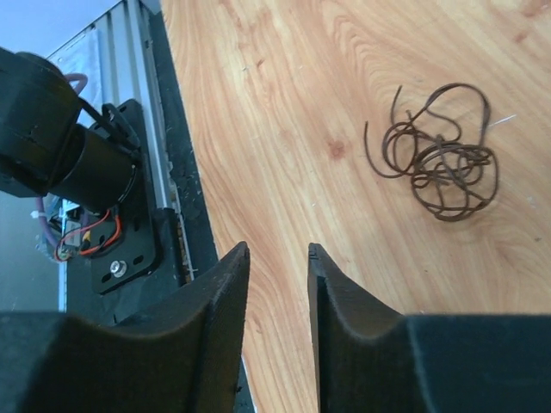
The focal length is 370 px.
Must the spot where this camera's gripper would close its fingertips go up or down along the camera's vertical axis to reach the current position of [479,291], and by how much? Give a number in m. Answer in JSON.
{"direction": "down", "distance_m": 0.027}

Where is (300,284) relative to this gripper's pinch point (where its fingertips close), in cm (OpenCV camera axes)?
(1.5, 3.3, 9.5)

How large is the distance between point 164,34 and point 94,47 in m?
0.110

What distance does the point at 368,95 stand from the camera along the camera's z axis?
27.4cm

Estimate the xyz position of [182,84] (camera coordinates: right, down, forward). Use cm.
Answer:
(-9.6, -12.5, 38.5)

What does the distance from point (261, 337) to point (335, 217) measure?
0.093m

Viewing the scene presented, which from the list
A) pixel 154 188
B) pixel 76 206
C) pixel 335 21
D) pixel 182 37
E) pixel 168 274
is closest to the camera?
pixel 168 274

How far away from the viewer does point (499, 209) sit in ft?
0.670

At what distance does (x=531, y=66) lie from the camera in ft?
0.737

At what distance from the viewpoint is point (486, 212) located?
8.14 inches

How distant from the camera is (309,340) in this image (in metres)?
0.228

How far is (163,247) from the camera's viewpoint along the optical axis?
0.311 metres

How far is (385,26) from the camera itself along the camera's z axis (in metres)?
0.291

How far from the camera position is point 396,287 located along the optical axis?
0.215 metres

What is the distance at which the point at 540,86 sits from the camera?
0.218 m

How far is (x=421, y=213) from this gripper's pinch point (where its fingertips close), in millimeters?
116

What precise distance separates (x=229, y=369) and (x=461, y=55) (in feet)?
0.837

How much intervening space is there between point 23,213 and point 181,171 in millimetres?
210

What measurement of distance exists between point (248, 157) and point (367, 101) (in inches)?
4.09

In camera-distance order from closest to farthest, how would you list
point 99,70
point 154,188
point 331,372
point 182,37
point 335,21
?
point 331,372, point 335,21, point 154,188, point 182,37, point 99,70

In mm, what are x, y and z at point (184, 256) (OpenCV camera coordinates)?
(-74, 41, 307)

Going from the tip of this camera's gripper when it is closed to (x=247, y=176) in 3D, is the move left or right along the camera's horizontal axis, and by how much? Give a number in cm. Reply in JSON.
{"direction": "left", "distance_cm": 2.4}

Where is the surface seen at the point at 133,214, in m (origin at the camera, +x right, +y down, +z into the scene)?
(-0.124, 0.007, 0.330)

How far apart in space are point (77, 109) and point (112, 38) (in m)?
0.276

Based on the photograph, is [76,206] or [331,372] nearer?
[331,372]

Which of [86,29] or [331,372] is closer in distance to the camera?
[331,372]

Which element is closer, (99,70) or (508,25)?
(508,25)
